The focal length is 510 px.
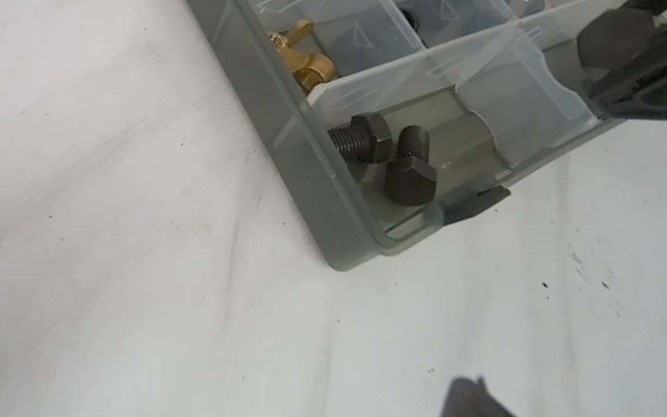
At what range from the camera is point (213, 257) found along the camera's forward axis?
22.8cm

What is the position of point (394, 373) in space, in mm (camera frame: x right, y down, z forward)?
(23, 66, 253)

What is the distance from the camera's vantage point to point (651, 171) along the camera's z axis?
1.332 feet

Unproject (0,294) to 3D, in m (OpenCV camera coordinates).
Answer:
(-0.127, 0.033, 0.178)

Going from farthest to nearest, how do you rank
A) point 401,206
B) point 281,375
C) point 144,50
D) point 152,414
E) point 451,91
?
point 451,91, point 401,206, point 144,50, point 281,375, point 152,414

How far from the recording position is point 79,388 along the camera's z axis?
0.603ft

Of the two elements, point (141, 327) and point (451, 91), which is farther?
point (451, 91)

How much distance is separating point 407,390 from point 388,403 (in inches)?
0.45

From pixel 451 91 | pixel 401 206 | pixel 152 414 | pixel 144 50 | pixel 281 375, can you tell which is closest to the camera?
pixel 152 414

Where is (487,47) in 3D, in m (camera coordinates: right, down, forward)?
(0.080, -0.083, 0.298)

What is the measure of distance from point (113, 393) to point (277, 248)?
0.09 metres

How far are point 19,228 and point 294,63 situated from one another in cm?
15.8

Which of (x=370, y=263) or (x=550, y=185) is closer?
(x=370, y=263)

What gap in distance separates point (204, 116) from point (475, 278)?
0.520 feet

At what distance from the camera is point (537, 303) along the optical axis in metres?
0.31

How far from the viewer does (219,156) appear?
24.8 cm

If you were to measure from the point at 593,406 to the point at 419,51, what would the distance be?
7.05 inches

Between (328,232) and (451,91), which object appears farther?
(451,91)

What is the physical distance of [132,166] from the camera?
0.22m

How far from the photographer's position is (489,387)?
276mm

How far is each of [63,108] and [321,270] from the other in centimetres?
14.1

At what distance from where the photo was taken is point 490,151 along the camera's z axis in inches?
13.31

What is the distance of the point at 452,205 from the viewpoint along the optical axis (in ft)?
0.78
